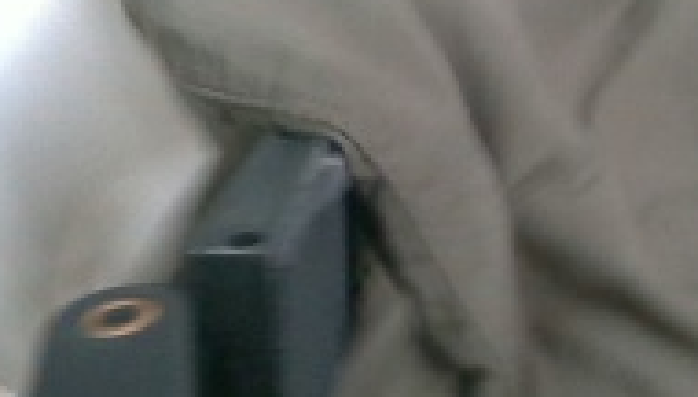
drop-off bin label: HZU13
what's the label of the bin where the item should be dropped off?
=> it's HZU13
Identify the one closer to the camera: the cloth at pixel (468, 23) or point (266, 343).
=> point (266, 343)
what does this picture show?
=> a blurry close-up of dark gripper-like parts up against a wrinkled khaki fabric.
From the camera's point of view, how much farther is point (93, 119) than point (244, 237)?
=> about 0.073 metres
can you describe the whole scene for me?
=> a wrinkled khaki or grey-brown fabric fills most of the view, with a seam running along part of it. at the lower left, dark grey gripper-like parts press up against the fabric, one with a copper-coloured ring around a hole. the area on the far left is pale and bright, and the whole image is blurry.
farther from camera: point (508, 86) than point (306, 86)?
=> yes
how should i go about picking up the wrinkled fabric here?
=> pinch a raised fold gently and lift it slowly so it doesn't snag on anything.
